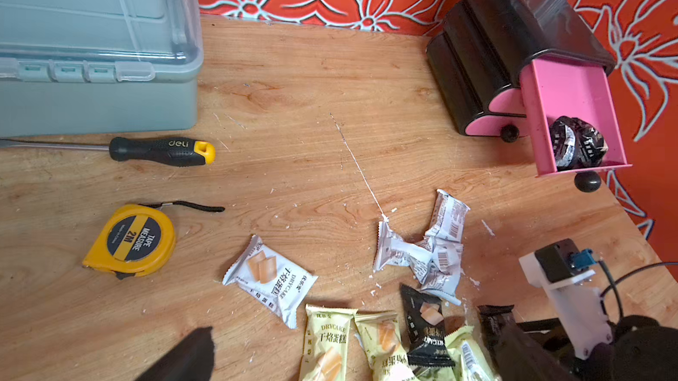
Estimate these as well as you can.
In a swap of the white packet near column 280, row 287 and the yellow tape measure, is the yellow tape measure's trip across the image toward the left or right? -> Right
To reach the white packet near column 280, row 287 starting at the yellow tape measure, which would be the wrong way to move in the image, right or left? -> Left
